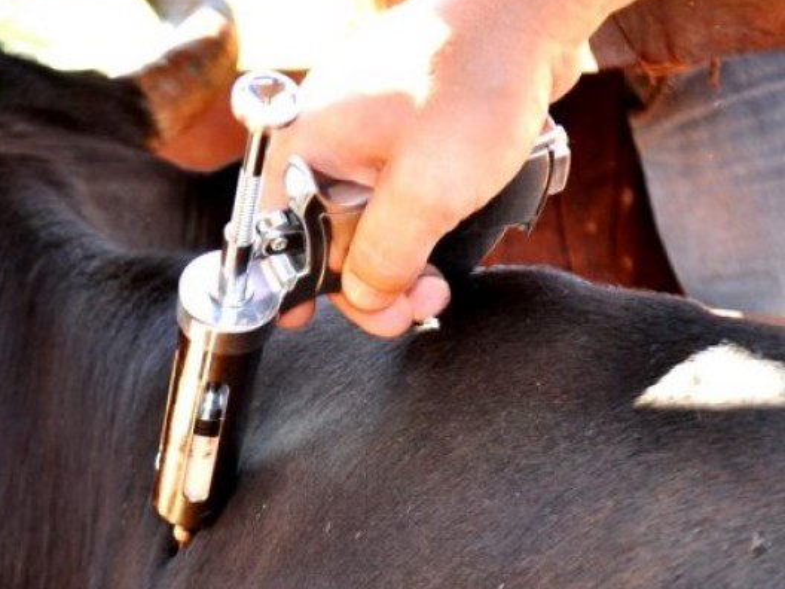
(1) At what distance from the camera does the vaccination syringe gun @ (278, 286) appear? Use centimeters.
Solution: Roughly 85.6 cm
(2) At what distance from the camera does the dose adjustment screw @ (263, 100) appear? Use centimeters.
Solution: Roughly 81.6 cm
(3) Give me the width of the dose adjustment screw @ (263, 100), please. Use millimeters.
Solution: Roughly 23 mm
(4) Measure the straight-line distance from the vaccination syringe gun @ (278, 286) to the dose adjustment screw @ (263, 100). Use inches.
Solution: Roughly 3.0 in
